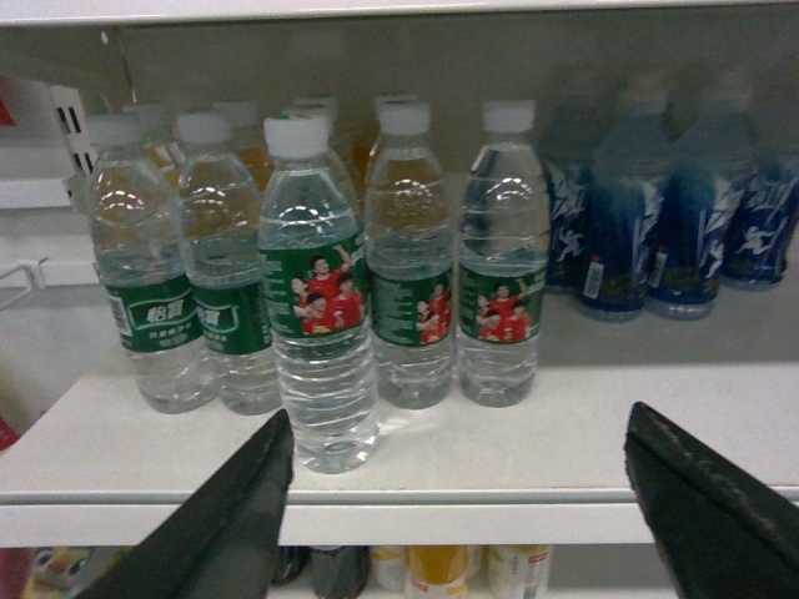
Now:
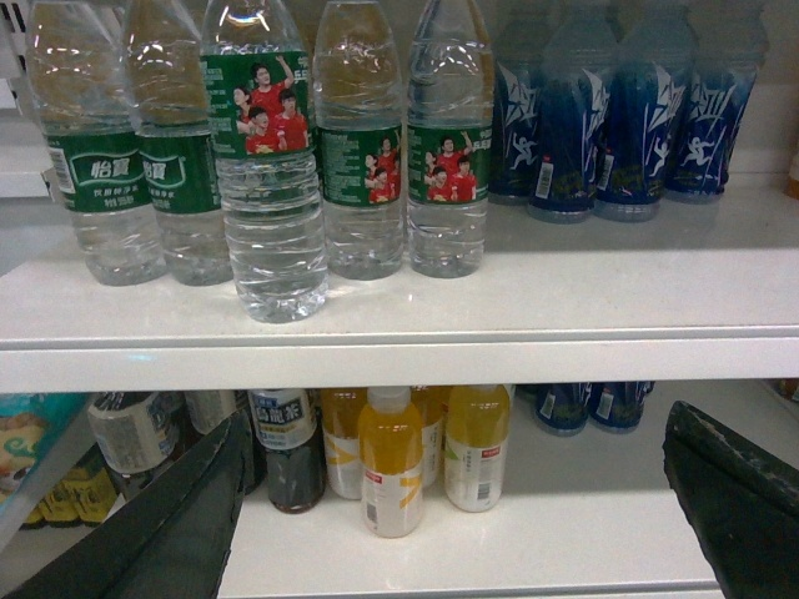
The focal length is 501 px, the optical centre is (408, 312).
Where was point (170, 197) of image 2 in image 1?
[223, 340]
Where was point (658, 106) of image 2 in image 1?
[715, 211]
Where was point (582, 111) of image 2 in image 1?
[634, 218]
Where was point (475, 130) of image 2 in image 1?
[530, 275]
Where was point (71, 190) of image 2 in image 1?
[128, 333]
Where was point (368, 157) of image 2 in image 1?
[421, 303]
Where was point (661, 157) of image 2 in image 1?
[717, 259]
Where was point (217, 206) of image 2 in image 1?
[268, 345]
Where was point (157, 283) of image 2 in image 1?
[208, 410]
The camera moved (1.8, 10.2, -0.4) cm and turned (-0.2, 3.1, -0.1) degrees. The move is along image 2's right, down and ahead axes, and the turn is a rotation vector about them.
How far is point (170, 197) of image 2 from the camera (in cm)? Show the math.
Match in image 1: (223, 340)
Lens distortion: small
Corrected for the turn = (223, 340) rotated by (0.2, -3.1, 0.1) degrees = (192, 338)
Shift in y = 338 - 197 = 141 px
Pixels from centre = 338 - 312 = 26 px
Depth = (focal length * move down - pixels from centre * move ahead) / shift = (501 * 10.2 - 26 * (-0.4)) / 141 = (5110.2 - (-10.4)) / 141 = 5120.6 / 141 = 36.3 cm
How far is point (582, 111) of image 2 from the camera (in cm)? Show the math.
Match in image 1: (634, 218)
Lens distortion: small
Corrected for the turn = (634, 218) rotated by (0.2, -3.1, 0.1) degrees = (602, 219)
Shift in y = 219 - 111 = 108 px
Pixels from centre = 219 - 312 = -93 px
Depth = (focal length * move down - pixels from centre * move ahead) / shift = (501 * 10.2 - (-93) * (-0.4)) / 108 = (5110.2 - 37.2) / 108 = 5073 / 108 = 47.0 cm
